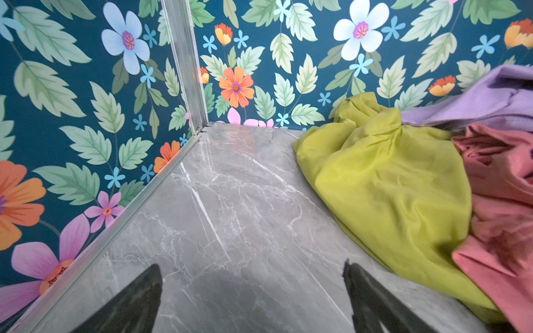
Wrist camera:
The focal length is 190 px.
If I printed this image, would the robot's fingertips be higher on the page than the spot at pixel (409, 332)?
Yes

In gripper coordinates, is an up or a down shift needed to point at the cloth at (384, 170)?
Down

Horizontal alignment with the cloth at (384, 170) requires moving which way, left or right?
Right

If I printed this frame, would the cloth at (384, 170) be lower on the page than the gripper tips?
No

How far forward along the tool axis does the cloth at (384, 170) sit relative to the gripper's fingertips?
6.1 inches

